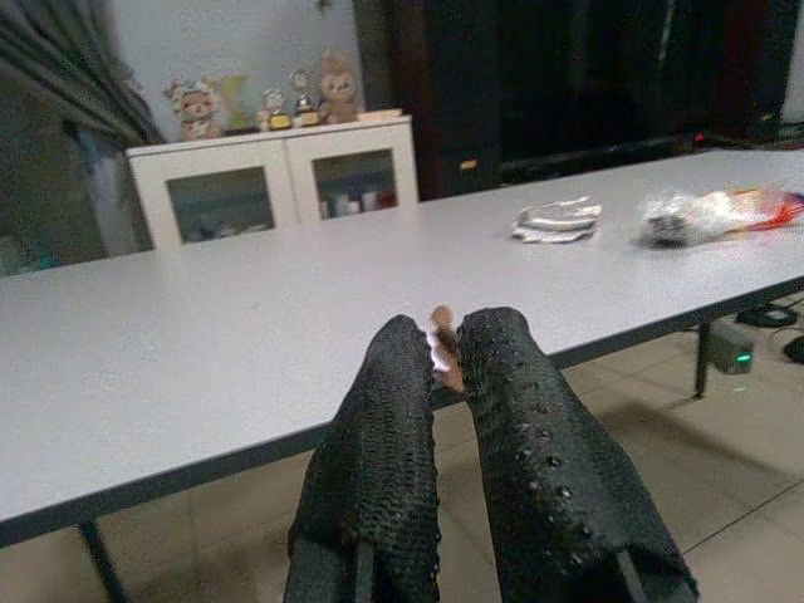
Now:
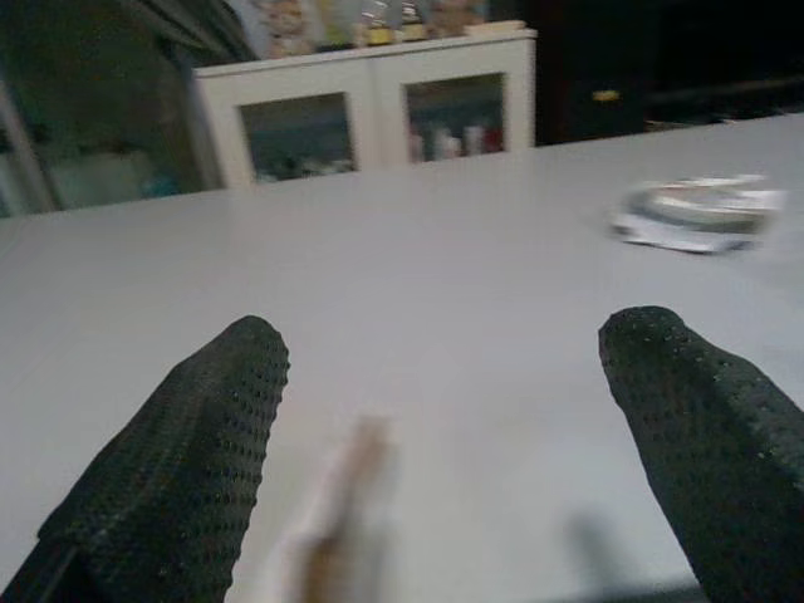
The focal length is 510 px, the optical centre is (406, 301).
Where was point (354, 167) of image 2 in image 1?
[273, 227]
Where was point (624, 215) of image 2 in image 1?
[517, 227]
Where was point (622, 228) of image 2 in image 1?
[517, 234]
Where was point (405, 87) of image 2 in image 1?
[313, 162]
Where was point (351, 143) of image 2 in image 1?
[268, 209]
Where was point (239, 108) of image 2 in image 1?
[168, 182]
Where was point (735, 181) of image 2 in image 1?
[578, 201]
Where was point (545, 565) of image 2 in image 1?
hidden
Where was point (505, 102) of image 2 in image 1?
[394, 171]
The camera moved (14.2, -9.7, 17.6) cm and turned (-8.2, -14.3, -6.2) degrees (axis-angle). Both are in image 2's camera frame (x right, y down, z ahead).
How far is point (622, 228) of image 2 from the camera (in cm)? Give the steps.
Match in image 1: (517, 234)
Lens distortion: small
With the camera's turn undone = (517, 234) rotated by (8.2, 14.3, 6.2) degrees = (679, 169)
Shift in y = 169 - 228 = -59 px
Pixels from centre = 169 - 301 = -132 px
Depth = (focal length * move down - pixels from centre * move ahead) / shift = (510 * (-9.7) - (-132) * 17.6) / (-59) = (-4947 - (-2323.2)) / (-59) = -2623.8 / (-59) = 44.5 cm
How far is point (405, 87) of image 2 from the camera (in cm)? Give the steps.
Match in image 1: (313, 162)
Lens distortion: small
With the camera's turn undone = (313, 162) rotated by (8.2, 14.3, 6.2) degrees = (460, 79)
Shift in x = 460 - 405 = 55 px
Pixels from centre = 460 - 406 = 54 px
Depth = (focal length * move right - pixels from centre * move ahead) / shift = (510 * 14.2 - 54 * 17.6) / 55 = (7242 - 950.4) / 55 = 6291.6 / 55 = 114.4 cm
